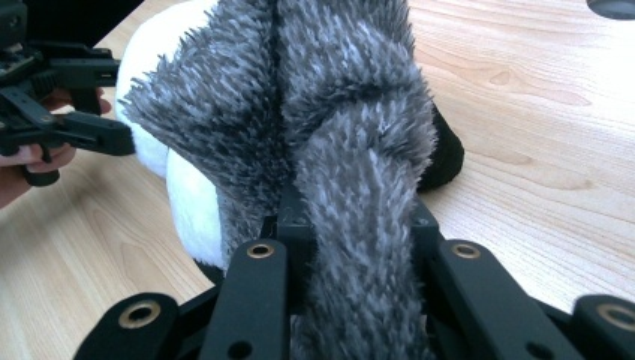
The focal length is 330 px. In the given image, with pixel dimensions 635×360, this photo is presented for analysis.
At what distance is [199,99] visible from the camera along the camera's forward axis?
8.9 cm

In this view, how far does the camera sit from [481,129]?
23.1cm

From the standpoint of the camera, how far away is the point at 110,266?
27.4 centimetres

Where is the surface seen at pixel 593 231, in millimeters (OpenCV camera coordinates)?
(156, 29, 182)

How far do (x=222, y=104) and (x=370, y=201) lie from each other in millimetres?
48

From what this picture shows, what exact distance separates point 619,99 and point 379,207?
0.780 ft

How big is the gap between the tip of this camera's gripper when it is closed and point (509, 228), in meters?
0.139

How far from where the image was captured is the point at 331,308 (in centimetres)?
6.8

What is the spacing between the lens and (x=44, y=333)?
26.2 cm

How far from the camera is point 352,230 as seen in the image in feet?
0.238

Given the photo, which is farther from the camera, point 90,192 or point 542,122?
point 90,192

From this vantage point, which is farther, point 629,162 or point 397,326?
point 629,162

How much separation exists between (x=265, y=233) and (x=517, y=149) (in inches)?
7.76

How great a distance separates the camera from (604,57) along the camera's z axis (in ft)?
0.753

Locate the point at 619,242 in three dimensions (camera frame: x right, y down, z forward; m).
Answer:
(0.165, 0.034, 0.177)

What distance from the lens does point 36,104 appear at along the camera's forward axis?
207 millimetres

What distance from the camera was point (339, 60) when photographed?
0.083 meters

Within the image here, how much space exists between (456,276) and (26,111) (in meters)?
0.255

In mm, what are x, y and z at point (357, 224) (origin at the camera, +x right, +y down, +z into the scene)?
(9, 10, 73)

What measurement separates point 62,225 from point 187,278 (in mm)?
169

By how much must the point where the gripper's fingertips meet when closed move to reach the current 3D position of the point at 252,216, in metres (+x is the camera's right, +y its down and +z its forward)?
(-0.033, 0.007, 0.008)

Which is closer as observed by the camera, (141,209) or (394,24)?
(394,24)

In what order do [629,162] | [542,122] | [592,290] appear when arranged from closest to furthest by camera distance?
[592,290] → [629,162] → [542,122]

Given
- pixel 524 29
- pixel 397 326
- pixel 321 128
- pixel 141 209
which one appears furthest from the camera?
pixel 141 209

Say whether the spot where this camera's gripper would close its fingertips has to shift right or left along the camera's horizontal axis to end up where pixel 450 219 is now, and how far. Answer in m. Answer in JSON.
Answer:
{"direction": "right", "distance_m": 0.077}

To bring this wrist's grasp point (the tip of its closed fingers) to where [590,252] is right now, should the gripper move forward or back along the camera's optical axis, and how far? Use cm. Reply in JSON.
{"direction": "forward", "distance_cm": 6.6}

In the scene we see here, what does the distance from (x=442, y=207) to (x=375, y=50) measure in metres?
0.156
